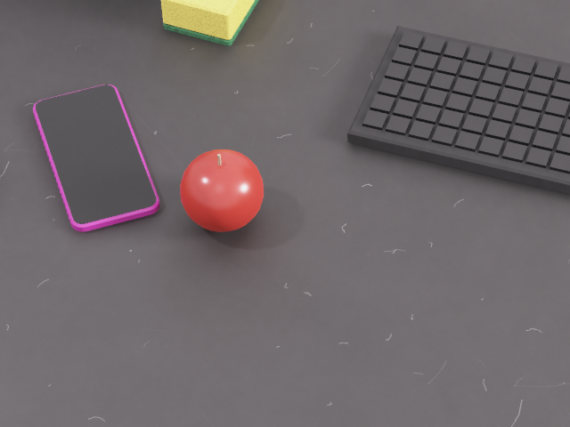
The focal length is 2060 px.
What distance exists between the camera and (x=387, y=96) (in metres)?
1.65

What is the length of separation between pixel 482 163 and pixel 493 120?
0.04 metres

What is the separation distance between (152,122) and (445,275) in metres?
0.28

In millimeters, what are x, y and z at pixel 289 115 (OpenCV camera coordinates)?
(4, -79, 1664)

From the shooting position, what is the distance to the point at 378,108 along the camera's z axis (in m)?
1.64

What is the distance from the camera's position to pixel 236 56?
5.614 feet

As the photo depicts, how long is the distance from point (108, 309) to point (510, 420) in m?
0.31

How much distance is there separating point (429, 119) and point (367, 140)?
52 millimetres

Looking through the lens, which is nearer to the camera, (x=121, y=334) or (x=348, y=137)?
(x=121, y=334)

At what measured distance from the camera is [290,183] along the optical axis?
1614 millimetres

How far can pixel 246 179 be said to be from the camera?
1549 mm

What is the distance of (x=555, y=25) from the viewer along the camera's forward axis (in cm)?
172.3

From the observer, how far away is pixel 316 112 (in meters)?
1.67

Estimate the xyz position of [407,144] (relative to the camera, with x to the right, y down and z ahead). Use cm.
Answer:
(9.6, -5.4, 161.9)

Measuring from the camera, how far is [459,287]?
1.54 meters

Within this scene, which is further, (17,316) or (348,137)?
(348,137)

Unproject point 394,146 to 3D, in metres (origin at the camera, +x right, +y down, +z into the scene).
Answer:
(0.086, -0.053, 1.623)

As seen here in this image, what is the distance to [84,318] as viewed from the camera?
1.53 m

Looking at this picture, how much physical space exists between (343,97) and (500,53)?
0.13 m

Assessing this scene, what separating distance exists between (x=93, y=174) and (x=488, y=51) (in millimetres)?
338
